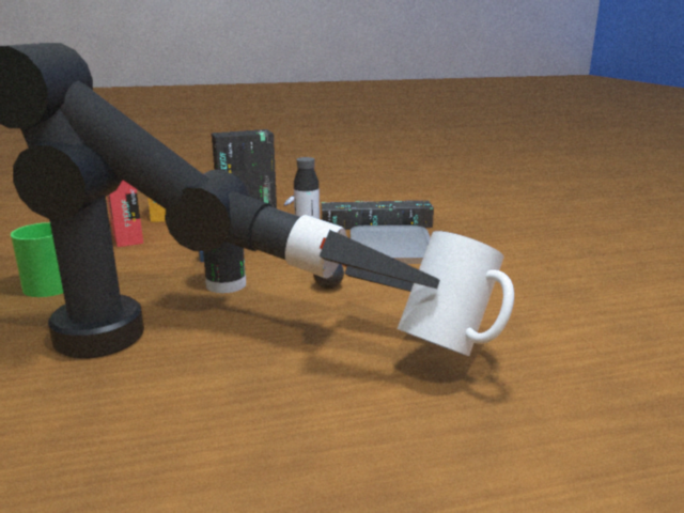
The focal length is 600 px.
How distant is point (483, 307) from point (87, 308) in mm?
421

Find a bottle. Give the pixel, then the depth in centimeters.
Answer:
[306,189], 100.2 centimeters

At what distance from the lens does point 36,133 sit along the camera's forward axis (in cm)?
58.1

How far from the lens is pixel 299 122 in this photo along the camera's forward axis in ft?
6.956

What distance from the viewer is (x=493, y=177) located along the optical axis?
1385 millimetres

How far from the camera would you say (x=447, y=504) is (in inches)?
17.98

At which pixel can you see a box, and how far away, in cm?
[378, 213], 103.9 cm

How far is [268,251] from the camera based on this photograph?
2.175 ft

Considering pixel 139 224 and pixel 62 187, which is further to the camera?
pixel 139 224

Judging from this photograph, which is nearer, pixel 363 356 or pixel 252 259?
pixel 363 356

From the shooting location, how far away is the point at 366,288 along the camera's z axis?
2.699 feet

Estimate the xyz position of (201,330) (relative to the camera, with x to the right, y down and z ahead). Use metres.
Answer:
(-0.167, 0.088, 0.711)

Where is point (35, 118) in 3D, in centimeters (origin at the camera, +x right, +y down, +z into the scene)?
(-28.7, -13.0, 56.3)

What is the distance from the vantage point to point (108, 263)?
2.139 feet

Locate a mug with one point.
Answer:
(36, 260)

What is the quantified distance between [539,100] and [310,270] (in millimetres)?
2311

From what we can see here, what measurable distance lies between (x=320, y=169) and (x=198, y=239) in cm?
82.2

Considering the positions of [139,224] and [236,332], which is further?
[139,224]

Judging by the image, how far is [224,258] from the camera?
31.09 inches

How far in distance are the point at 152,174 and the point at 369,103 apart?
2.065m
